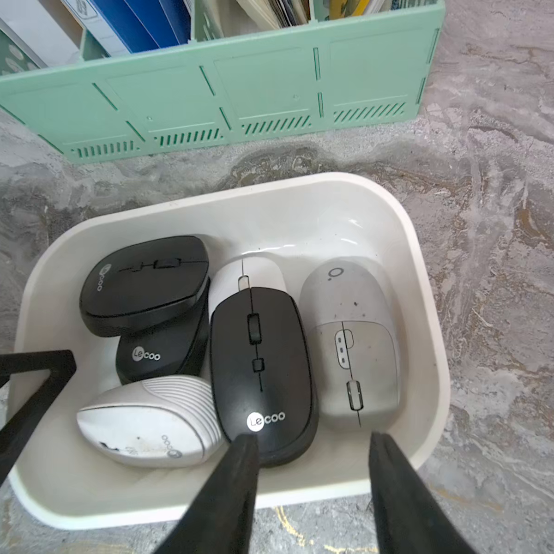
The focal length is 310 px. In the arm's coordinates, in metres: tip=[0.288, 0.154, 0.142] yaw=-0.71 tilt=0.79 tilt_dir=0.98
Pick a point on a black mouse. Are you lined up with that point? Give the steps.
Black mouse: at (259, 364)
Going straight down, the gripper lands at: (345, 418)
Error right in the picture ≈ -0.046 m
Error up in the picture ≈ 0.028 m
Picture right, in the arm's axes = (cos(yaw), sin(yaw)) = (cos(-0.71), sin(-0.71)) = (0.758, -0.652)
Picture up, in the arm's axes = (-sin(yaw), cos(yaw)) = (0.652, 0.758)
Move = error right · picture right + error up · picture up = -0.046 · (0.758, -0.652) + 0.028 · (0.652, 0.758) = (-0.017, 0.051) m
Target = tip + move = (0.288, 0.154) + (-0.017, 0.051) = (0.271, 0.205) m
Length of the move = √((-0.017)² + 0.051²) = 0.054 m
Lined up (within 0.02 m)? 0.054 ≥ 0.02, so no
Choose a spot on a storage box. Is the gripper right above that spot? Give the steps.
Storage box: at (227, 202)
Going straight down, the gripper lands at: (345, 418)
Error right in the picture ≈ -0.074 m
Error up in the picture ≈ 0.125 m
Picture right, in the arm's axes = (cos(yaw), sin(yaw)) = (cos(-0.71), sin(-0.71)) = (0.758, -0.652)
Picture up, in the arm's axes = (-sin(yaw), cos(yaw)) = (0.652, 0.758)
Move = error right · picture right + error up · picture up = -0.074 · (0.758, -0.652) + 0.125 · (0.652, 0.758) = (0.025, 0.143) m
Target = tip + move = (0.288, 0.154) + (0.025, 0.143) = (0.313, 0.297) m
Length of the move = √(0.025² + 0.143²) = 0.145 m
Lined up (within 0.02 m)? 0.145 ≥ 0.02, so no
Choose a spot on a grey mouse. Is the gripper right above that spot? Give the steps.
Grey mouse: at (351, 345)
Going straight down, the gripper lands at: (345, 418)
Error right in the picture ≈ 0.005 m
Error up in the picture ≈ 0.040 m
Picture right, in the arm's axes = (cos(yaw), sin(yaw)) = (cos(-0.71), sin(-0.71)) = (0.758, -0.652)
Picture up, in the arm's axes = (-sin(yaw), cos(yaw)) = (0.652, 0.758)
Move = error right · picture right + error up · picture up = 0.005 · (0.758, -0.652) + 0.040 · (0.652, 0.758) = (0.030, 0.027) m
Target = tip + move = (0.288, 0.154) + (0.030, 0.027) = (0.318, 0.181) m
Length of the move = √(0.030² + 0.027²) = 0.040 m
Lined up (within 0.02 m)? 0.040 ≥ 0.02, so no
